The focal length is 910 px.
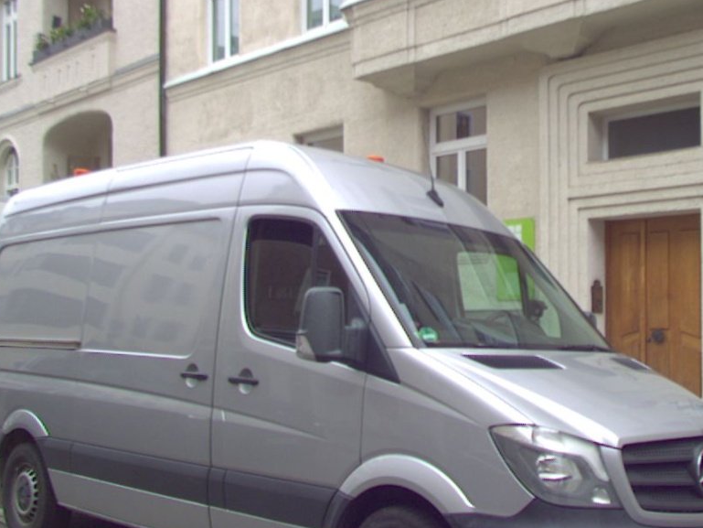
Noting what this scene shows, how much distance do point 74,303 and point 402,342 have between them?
2.95 m

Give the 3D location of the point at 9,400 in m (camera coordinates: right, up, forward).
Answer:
(-2.43, -0.96, 6.74)

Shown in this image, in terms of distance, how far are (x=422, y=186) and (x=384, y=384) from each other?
1475mm

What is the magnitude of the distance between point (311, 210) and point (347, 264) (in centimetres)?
43

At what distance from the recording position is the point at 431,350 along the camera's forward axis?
394 cm

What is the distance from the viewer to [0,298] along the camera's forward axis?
7.07 metres

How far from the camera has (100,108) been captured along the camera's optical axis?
20309 mm

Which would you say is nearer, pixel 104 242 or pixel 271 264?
pixel 271 264

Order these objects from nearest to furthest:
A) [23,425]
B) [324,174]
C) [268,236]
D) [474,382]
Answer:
[474,382]
[324,174]
[268,236]
[23,425]

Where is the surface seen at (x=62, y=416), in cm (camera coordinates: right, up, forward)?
(-189, -99, 617)

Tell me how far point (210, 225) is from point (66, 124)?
17.8 meters

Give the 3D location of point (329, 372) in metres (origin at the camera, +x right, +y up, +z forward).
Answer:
(-0.10, -0.50, 4.29)

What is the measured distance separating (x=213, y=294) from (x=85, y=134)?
1876 cm

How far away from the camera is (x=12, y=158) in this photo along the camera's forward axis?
24.5 metres

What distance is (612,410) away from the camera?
371cm

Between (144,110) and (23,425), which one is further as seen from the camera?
(144,110)

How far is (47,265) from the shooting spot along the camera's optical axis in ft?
21.8

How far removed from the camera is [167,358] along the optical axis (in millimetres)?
5244

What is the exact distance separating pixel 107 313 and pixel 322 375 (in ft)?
6.81

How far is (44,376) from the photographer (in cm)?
643

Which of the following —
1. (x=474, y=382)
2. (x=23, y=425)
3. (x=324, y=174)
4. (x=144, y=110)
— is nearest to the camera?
(x=474, y=382)

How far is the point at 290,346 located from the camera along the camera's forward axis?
4591 millimetres

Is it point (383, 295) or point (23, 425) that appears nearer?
point (383, 295)
